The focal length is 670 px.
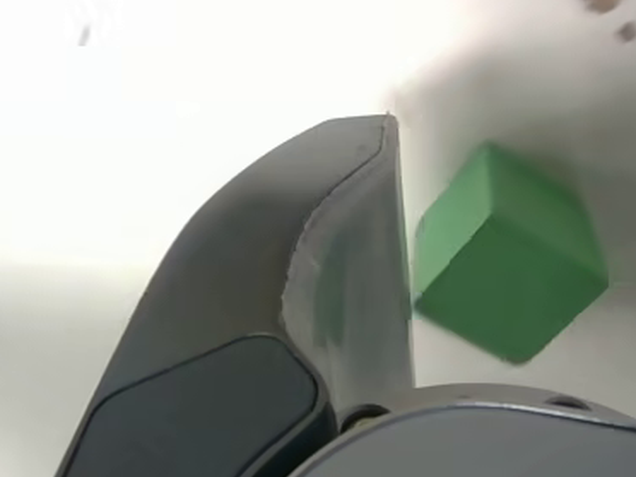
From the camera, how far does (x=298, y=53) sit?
0.190 metres

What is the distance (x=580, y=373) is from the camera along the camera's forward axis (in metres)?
0.244

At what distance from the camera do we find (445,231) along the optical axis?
7.47 inches

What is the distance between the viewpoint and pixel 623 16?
0.551 feet

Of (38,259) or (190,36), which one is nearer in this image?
(190,36)

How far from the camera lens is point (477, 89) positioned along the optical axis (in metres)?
0.187

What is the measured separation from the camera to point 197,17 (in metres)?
0.190

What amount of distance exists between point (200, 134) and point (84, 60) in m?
0.040

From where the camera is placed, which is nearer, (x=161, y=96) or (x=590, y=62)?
(x=590, y=62)

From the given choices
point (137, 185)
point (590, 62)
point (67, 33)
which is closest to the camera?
point (590, 62)

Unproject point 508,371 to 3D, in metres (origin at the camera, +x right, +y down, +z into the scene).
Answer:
(0.072, 0.050, 0.250)

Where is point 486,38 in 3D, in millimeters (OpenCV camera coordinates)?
(47, -56, 178)

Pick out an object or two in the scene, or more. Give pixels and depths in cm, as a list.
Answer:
- counter (276, 28): 18.7 cm

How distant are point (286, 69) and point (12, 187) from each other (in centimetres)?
10.7

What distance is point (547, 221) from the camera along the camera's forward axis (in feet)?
0.584

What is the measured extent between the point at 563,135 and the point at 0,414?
0.263 meters

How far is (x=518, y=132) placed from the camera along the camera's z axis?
193 millimetres
